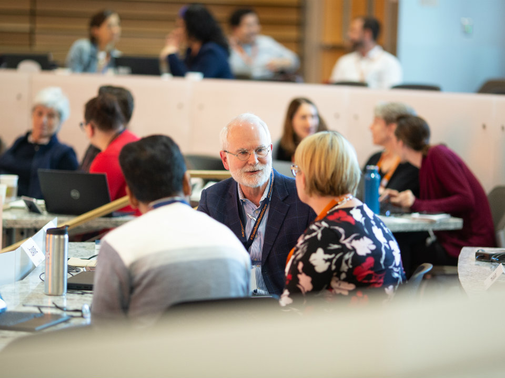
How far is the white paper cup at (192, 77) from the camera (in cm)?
1123.4
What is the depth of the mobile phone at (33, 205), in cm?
655.9
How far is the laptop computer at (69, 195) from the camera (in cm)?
636.3
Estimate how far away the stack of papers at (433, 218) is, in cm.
681.2
